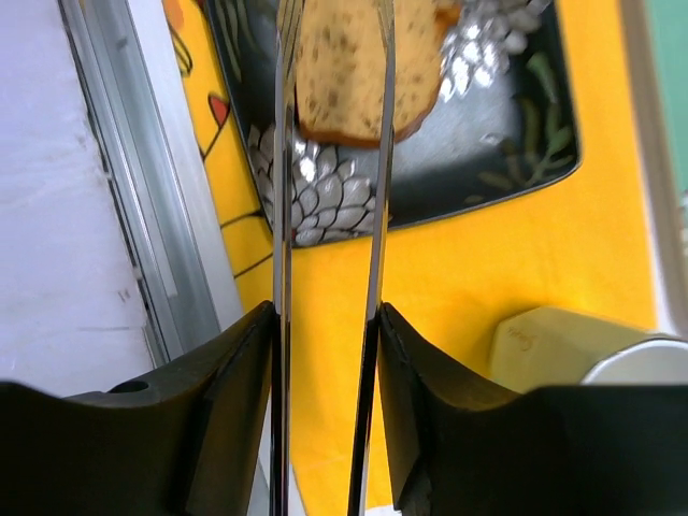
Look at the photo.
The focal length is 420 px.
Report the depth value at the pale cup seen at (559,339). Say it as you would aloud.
Eight inches.
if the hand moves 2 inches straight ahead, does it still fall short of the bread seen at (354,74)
Yes.
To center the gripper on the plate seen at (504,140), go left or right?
Right.
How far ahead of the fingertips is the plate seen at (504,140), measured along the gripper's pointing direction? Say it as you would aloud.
Five inches.
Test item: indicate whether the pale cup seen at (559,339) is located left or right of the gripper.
Right.
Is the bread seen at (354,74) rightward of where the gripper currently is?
Yes.
